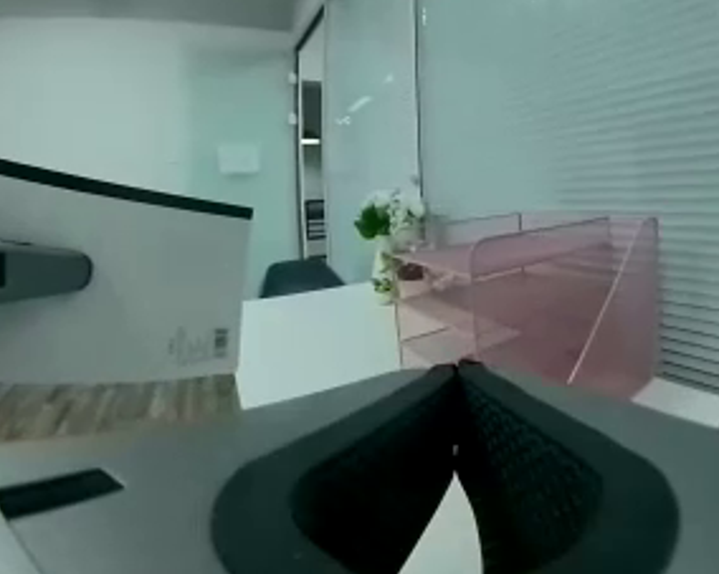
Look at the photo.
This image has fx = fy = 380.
[request] Along the viewing direction, how far away is point 413,64? Answer in a sentence.
[reply] Point 413,64 has a depth from the camera of 111 centimetres.
[request] How much distance separates the camera from point 289,251? Answer in a sentence.
[reply] The estimated depth of point 289,251 from the camera is 322 centimetres.
[request] Camera distance of point 181,168? Answer in a sentence.
[reply] The scene depth at point 181,168 is 289 centimetres.
[request] Tell me the distance from the viewpoint to point 269,16. Answer in a sentence.
[reply] Looking through the camera, point 269,16 is about 282 centimetres away.
[request] Tell me the distance from the viewpoint to the notebook seen at 117,274. Answer in a sentence.
[reply] Looking through the camera, the notebook seen at 117,274 is about 26 centimetres away.
